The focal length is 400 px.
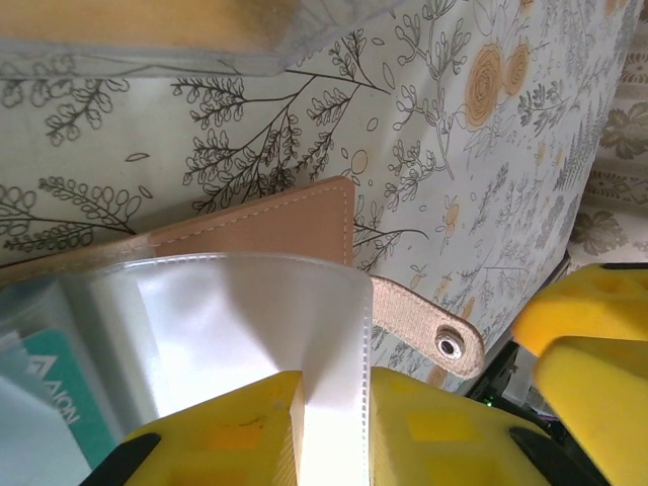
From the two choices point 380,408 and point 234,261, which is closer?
point 380,408

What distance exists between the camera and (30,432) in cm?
7.1

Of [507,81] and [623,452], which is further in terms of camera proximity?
[507,81]

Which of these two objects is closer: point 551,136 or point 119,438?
point 119,438

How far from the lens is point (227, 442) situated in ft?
0.21

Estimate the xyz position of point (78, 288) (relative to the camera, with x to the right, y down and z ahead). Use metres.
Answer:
(-0.049, 0.009, 0.077)

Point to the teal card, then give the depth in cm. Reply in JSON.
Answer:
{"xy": [47, 390], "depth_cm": 7.1}

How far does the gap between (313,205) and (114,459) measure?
71 mm

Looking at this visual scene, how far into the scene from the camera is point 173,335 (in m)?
0.09

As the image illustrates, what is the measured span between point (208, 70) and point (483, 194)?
0.20 m

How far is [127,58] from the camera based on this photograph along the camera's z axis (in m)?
0.08

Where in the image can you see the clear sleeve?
(234, 315)

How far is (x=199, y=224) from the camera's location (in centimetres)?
8.8

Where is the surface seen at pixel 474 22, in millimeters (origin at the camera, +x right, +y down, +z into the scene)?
(63, -95, 168)

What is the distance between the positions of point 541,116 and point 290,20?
9.32 inches

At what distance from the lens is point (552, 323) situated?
0.386 feet

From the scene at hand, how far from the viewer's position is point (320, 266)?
93 millimetres

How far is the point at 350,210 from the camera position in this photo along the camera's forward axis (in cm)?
12.0

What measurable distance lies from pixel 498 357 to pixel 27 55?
45.1cm
